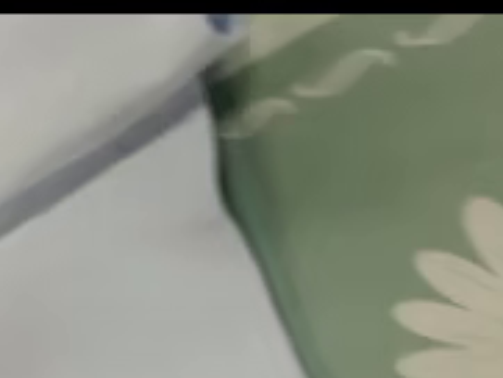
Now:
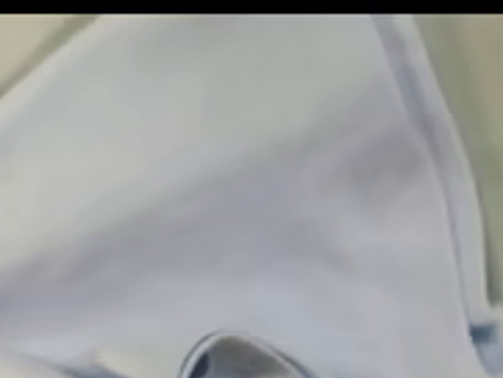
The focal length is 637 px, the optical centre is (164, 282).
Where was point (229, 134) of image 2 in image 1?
out of view
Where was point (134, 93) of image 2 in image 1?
out of view
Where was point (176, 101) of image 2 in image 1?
out of view
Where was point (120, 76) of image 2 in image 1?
out of view
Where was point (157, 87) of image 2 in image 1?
out of view
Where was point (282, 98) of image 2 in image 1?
out of view
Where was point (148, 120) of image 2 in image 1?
out of view
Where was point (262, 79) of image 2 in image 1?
out of view
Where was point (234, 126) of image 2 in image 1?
out of view
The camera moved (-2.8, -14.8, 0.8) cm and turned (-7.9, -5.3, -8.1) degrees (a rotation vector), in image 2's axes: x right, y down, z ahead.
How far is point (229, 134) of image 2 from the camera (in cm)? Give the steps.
Same point in image 1: out of view, so can't triangulate
Estimated depth ≈ 23.2 cm
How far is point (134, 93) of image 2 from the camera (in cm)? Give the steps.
Same point in image 1: out of view, so can't triangulate
Estimated depth ≈ 25.6 cm
